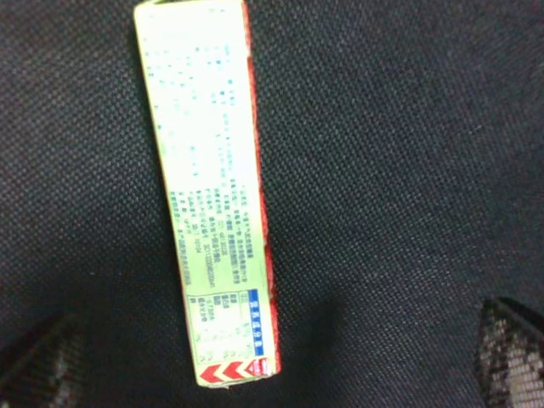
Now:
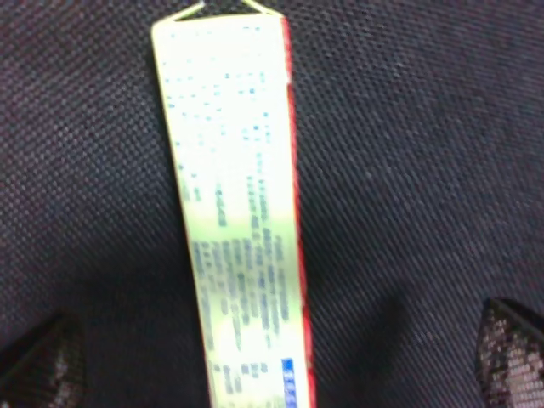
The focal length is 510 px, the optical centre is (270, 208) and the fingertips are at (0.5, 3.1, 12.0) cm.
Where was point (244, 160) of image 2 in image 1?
[213, 121]
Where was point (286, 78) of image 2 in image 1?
[247, 52]
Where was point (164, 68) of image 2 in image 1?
[144, 43]
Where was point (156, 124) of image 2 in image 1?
[137, 92]
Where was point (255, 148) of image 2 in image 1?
[222, 110]
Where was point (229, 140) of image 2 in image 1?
[200, 104]
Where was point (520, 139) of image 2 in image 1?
[446, 106]
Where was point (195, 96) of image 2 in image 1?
[171, 66]
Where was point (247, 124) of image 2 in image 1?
[215, 90]
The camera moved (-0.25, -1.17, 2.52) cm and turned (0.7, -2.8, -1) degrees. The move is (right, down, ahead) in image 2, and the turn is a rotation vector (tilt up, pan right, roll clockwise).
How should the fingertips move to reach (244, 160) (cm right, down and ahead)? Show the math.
Same point in image 1: (213, 121)
Lens distortion: small
Without the rotation = (213, 121) rotated by (-0.7, 2.8, 1) degrees = (240, 127)
Parallax in y = 127 − 160 = -33 px
Pixels from centre = 127 − 208 = -81 px
Depth = (focal length × move down − pixels from centre × move ahead) ÷ parallax = (510 × (-1.17) − (-81) × 2.52) ÷ (-33) = (-596.7 − (-204.12)) ÷ (-33) = -392.58 ÷ (-33) = 11.9 cm
Right of the camera = (x − centre x) × depth ÷ focal length = (244 − 270) × 11.9 ÷ 510 = -0.6 cm
Down from the camera = (y − centre y) × depth ÷ focal length = (160 − 208) × 11.9 ÷ 510 = -1.1 cm
From the fingertips = (right, down, depth) − fingertips = (-0.6, -1.1, 11.9) − (0.5, 3.1, 12.0) = (-1.1, -4.2, -0.1) cm
Between the fingers? no
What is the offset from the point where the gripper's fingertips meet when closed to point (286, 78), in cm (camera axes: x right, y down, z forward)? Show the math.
Same point in image 1: (247, 52)
Lens distortion: small
Without the rotation = (247, 52) rotated by (-0.7, 2.8, 1) degrees = (275, 59)
Parallax in y = 59 − 78 = -19 px
Pixels from centre = 59 − 208 = -149 px
Depth = (focal length × move down − pixels from centre × move ahead) ÷ parallax = (510 × (-1.17) − (-149) × 2.52) ÷ (-19) = (-596.7 − (-375.48)) ÷ (-19) = -221.22 ÷ (-19) = 11.6 cm
Right of the camera = (x − centre x) × depth ÷ focal length = (286 − 270) × 11.6 ÷ 510 = 0.4 cm
Down from the camera = (y − centre y) × depth ÷ focal length = (78 − 208) × 11.6 ÷ 510 = -3.0 cm
From the fingertips = (right, down, depth) − fingertips = (0.4, -3.0, 11.6) − (0.5, 3.1, 12.0) = (-0.1, -6.1, -0.4) cm
Between the fingers? no
